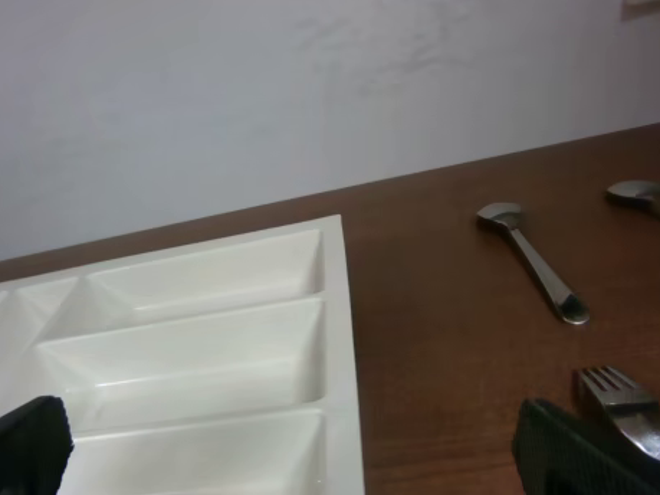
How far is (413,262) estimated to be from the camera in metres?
0.439

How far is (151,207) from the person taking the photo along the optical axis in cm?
62.7

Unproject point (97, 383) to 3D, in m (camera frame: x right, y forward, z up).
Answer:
(-0.192, 0.368, -0.112)

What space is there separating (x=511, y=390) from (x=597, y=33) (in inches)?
17.69

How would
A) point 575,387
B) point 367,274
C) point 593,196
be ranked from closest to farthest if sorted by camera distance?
1. point 575,387
2. point 367,274
3. point 593,196

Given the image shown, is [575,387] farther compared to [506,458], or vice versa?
[575,387]

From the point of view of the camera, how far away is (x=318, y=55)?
544mm

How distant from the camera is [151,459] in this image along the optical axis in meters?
0.264

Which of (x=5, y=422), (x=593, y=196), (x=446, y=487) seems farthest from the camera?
(x=593, y=196)

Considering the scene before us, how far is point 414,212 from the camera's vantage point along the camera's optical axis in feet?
1.708

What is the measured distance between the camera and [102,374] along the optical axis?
36.8cm

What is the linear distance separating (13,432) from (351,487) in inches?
6.45

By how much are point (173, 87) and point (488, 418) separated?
1.610ft

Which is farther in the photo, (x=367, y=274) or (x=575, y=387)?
(x=367, y=274)

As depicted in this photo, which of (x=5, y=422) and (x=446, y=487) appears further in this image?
(x=446, y=487)

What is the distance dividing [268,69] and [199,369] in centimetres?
36.1

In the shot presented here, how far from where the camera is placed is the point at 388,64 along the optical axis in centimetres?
55.2

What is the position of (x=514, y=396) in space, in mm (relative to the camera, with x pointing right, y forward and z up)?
(111, 294, -91)

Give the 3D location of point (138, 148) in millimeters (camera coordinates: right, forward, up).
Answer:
(-249, 587, 129)

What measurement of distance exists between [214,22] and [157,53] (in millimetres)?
79

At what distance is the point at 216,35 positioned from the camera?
1.730 feet

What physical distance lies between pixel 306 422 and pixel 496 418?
0.115 m

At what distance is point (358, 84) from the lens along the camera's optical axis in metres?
0.561
